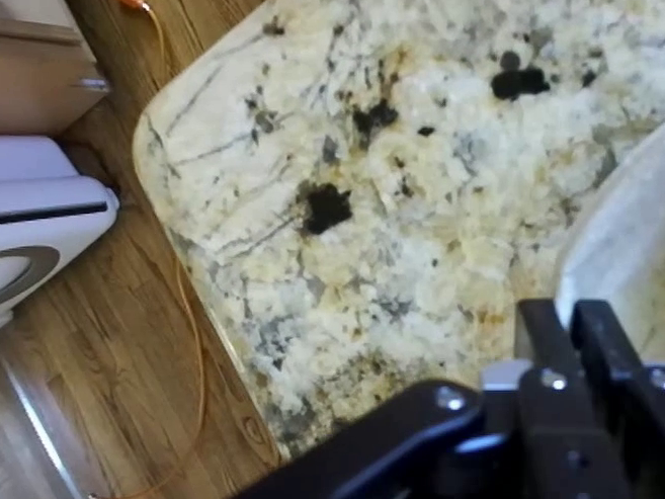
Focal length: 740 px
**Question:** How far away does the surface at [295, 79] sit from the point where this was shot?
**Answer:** Looks like 0.258 meters.

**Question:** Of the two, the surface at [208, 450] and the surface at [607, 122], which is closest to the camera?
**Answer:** That would be the surface at [607, 122].

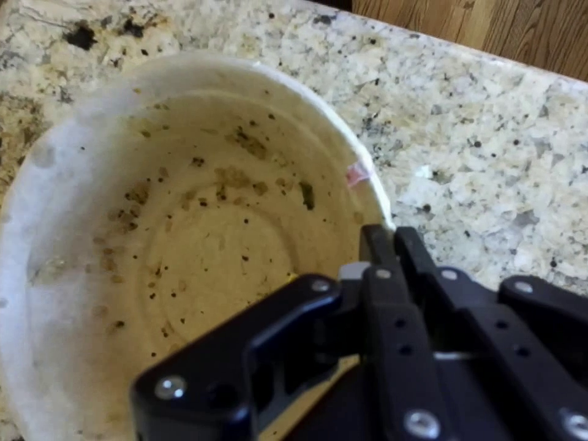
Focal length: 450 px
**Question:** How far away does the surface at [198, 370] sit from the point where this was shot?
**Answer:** Looks like 0.089 meters.

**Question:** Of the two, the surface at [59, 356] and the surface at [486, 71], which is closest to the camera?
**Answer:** That would be the surface at [59, 356].

